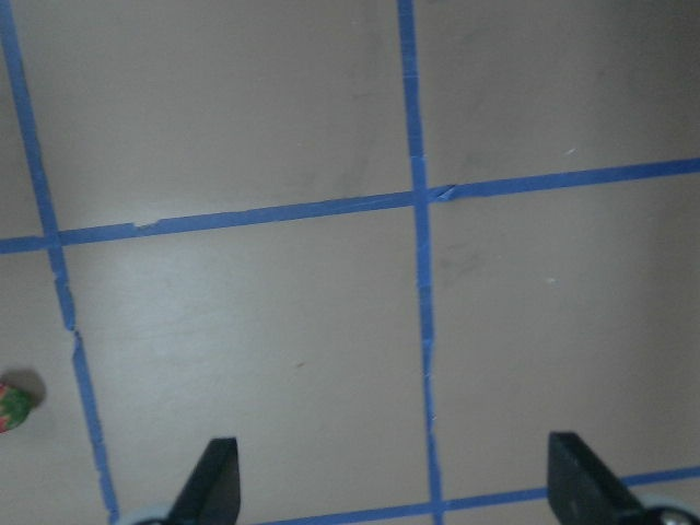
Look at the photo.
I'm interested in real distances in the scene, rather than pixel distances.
Prompt: How far are pixel (x=160, y=214) and pixel (x=328, y=348) from each other?
Response: ~0.146 meters

Prompt: Please tell me the depth of pixel (x=328, y=348) as seen from the camera.
Response: ~0.362 meters

Prompt: Depth-wise, pixel (x=160, y=214) or pixel (x=473, y=500): which comes first?
Response: pixel (x=160, y=214)

Prompt: Determine whether pixel (x=653, y=304) is located at a distance greater than 0.17 meters from the camera. Return a boolean.
Response: true

Prompt: How far is pixel (x=468, y=139) from me, looking through this camera?
Response: ~0.336 meters

